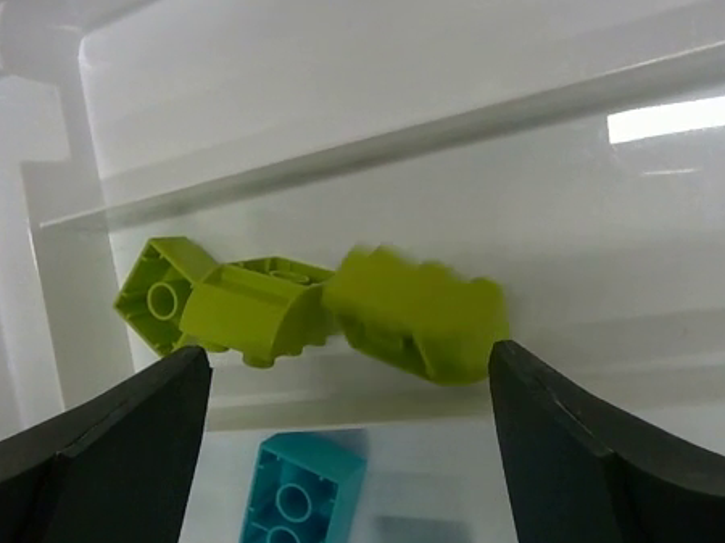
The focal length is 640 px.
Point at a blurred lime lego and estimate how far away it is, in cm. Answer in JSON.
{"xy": [416, 311], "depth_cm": 17.4}
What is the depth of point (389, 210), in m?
0.206
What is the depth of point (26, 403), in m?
0.291
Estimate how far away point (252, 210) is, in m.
0.227
